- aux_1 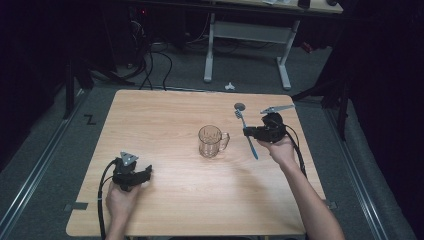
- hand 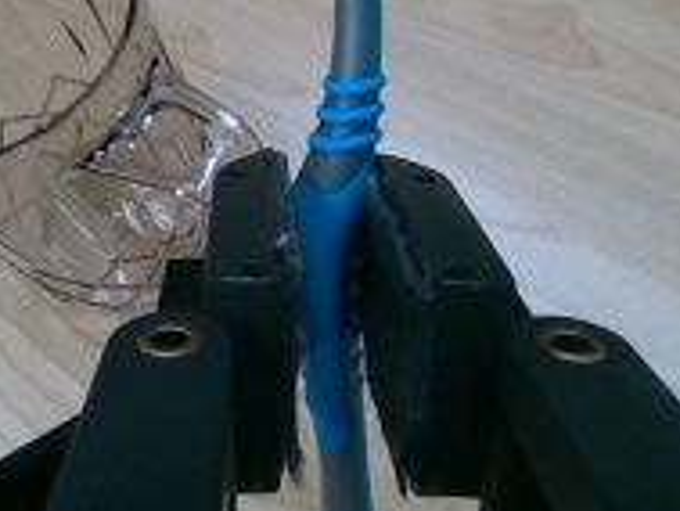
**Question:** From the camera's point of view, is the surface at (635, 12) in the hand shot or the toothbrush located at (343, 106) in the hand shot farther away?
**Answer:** The surface at (635, 12) in the hand shot is farther.

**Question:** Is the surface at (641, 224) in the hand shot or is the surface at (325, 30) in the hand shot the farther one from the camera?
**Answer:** My answer is the surface at (325, 30) in the hand shot.

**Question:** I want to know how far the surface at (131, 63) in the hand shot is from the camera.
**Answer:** Close to 16.6 centimeters.

